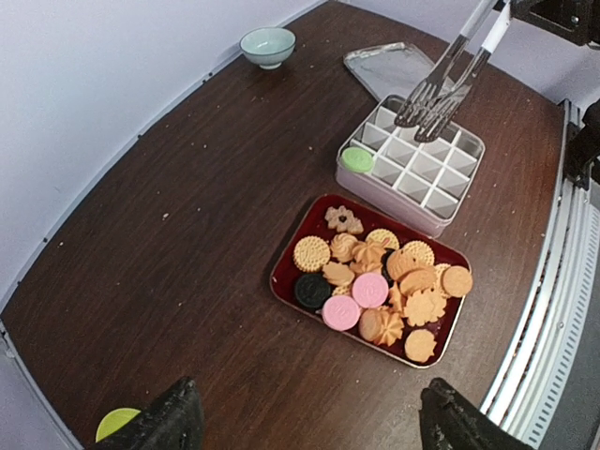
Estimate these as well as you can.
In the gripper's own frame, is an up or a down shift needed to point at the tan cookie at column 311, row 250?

Shift down.

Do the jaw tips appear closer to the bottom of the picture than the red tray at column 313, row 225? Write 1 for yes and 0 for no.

1.

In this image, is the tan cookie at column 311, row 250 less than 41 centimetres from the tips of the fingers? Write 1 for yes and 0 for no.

1

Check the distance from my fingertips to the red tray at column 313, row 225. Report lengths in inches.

Looks like 13.7 inches.

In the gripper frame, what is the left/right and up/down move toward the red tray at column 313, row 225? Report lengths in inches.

Go 0.1 inches right and 3.2 inches down.

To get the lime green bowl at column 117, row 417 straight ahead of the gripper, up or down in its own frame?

Go down.

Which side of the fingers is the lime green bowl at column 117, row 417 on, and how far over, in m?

From here, 0.233 metres left.

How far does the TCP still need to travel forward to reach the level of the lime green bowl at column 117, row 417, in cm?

10.9 centimetres forward.

